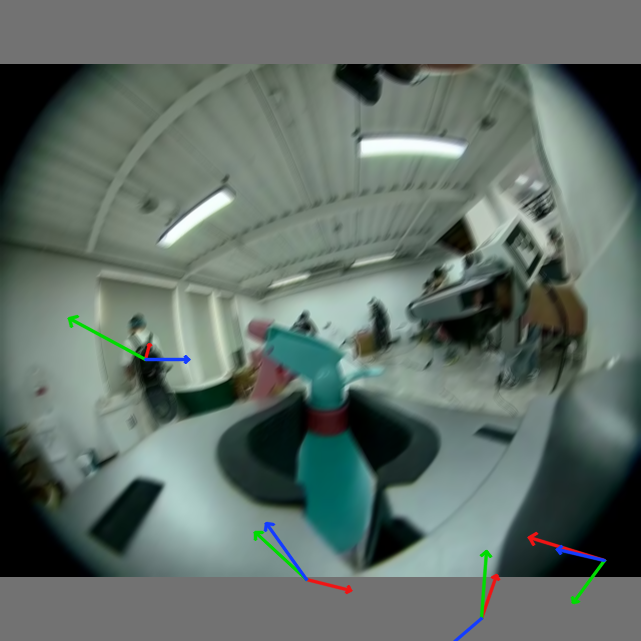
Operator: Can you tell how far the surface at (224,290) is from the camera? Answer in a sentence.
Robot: The range from the camera to the surface at (224,290) is 356 cm.
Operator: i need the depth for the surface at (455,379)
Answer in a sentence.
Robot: The surface at (455,379) has a depth from the camera of 166 cm.
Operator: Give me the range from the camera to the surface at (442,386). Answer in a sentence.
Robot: Seen from the camera, the surface at (442,386) lies at a depth of 165 cm.
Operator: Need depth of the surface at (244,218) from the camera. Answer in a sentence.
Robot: Along the camera's viewing axis, the surface at (244,218) is 176 cm out.
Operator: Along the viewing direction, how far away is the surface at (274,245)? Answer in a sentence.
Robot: Looking through the camera, the surface at (274,245) is about 271 cm away.
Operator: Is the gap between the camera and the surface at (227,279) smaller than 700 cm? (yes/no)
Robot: Yes.
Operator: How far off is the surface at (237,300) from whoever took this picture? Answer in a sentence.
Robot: From the viewpoint of this photo, the surface at (237,300) is 397 cm away.
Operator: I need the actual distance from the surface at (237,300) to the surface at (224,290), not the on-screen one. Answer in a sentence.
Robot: The direct distance between the surface at (237,300) and the surface at (224,290) works out to 50 cm.
